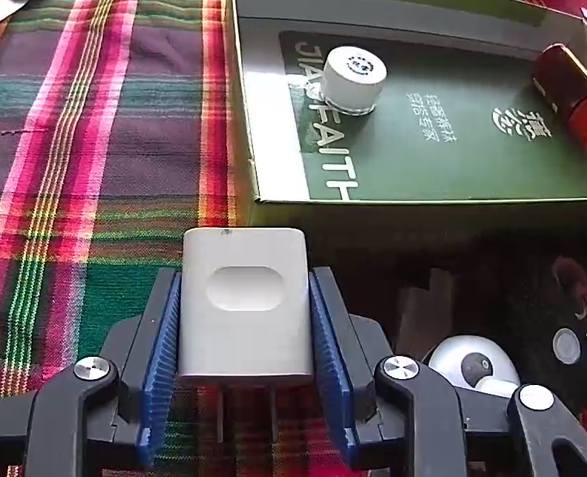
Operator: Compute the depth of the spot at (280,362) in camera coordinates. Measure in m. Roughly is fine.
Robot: roughly 0.11 meters
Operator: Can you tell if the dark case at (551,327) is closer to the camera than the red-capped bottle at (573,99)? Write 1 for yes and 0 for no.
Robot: 1
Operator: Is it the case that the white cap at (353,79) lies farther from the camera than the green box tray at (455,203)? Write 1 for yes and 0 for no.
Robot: 1
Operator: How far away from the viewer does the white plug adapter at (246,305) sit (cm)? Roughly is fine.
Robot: roughly 11 centimeters
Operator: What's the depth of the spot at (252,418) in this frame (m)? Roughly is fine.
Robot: roughly 0.13 meters
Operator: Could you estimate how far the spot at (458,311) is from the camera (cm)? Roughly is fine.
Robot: roughly 15 centimeters
